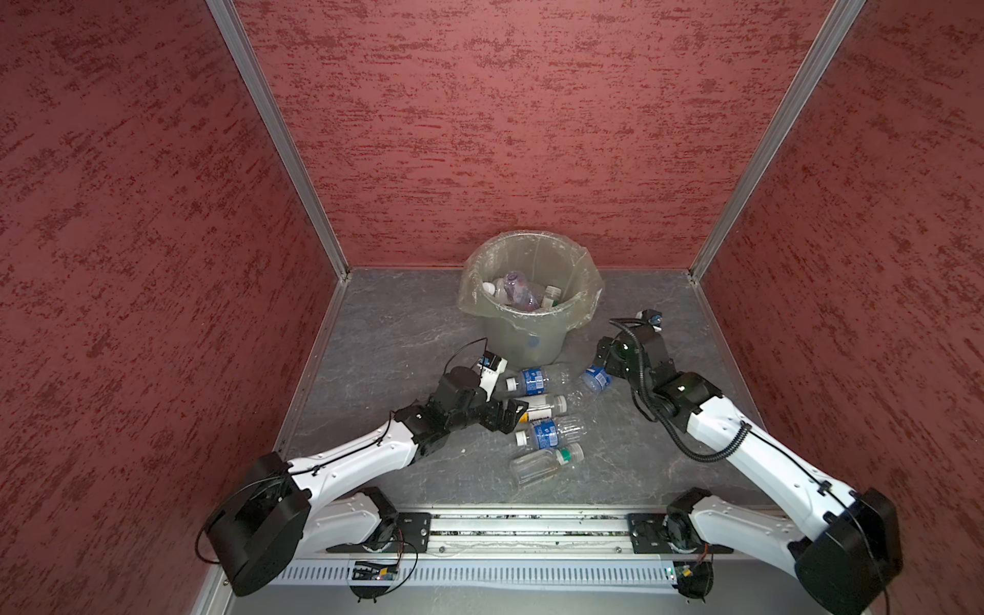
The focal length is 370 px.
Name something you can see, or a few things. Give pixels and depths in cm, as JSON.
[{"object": "tall clear bottle white cap", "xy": [517, 291], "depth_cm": 91.3}, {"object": "grey mesh waste bin", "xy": [533, 287], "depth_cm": 100.0}, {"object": "clear plastic bin liner", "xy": [529, 276], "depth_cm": 101.6}]
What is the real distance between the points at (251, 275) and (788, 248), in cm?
124.1
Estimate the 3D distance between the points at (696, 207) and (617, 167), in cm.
29.6
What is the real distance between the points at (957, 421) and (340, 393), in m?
1.173
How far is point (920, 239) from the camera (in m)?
0.601
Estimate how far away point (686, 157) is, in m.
0.957
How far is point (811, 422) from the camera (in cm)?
81.3
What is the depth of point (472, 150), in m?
0.940
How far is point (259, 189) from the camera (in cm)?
85.8
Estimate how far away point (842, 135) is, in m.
0.739
